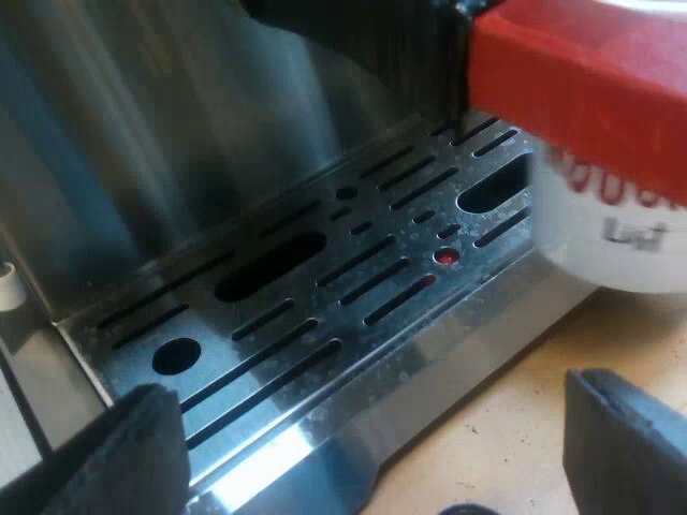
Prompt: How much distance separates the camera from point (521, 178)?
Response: 305 millimetres from the camera.

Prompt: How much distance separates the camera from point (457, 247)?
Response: 265 millimetres from the camera.

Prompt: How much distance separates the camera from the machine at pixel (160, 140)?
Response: 263 millimetres from the camera.

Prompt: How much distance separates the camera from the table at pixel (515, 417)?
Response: 266 millimetres from the camera.

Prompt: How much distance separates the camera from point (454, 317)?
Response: 241 millimetres from the camera.

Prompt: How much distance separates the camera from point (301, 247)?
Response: 287 millimetres from the camera.

